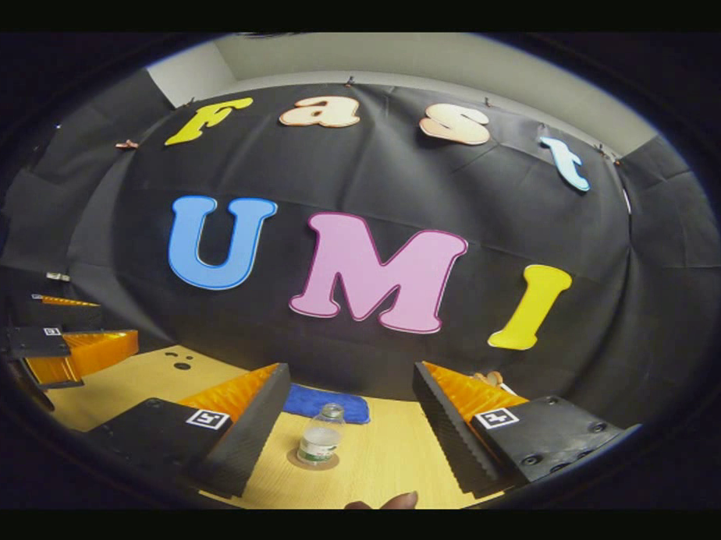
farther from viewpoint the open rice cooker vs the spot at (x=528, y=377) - Open rice cooker not found
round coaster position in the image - (x=328, y=464)
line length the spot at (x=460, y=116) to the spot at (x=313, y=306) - 891 millimeters
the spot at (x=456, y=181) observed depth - 677 millimeters
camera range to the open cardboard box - Not in frame
